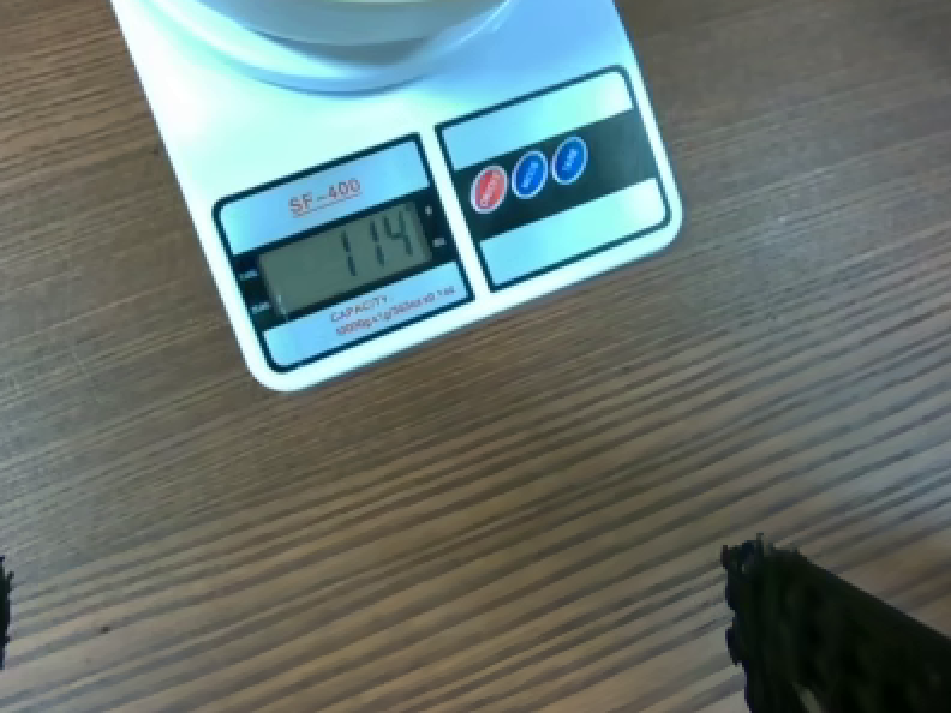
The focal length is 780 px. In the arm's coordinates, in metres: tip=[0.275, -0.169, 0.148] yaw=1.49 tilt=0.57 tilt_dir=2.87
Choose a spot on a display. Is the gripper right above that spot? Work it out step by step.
Display: at (344, 265)
Going straight down, the gripper lands at: (322, 458)
Gap right in the image: about 0.004 m
Gap up in the image: about 0.060 m
Image right, in the arm's axes = (cos(yaw), sin(yaw)) = (cos(1.49), sin(1.49)) = (0.081, 0.997)
Image up, in the arm's axes = (-sin(yaw), cos(yaw)) = (-0.997, 0.081)
Move = gap right * image right + gap up * image up = 0.004 * (0.081, 0.997) + 0.060 * (-0.997, 0.081) = (-0.059, 0.009) m
Target = tip + move = (0.275, -0.169) + (-0.059, 0.009) = (0.216, -0.160) m
Distance to move = sqrt((-0.059)^2 + 0.009^2) = 0.060 m
Lined up (within 0.02 m)? 0.060 >= 0.02, so no
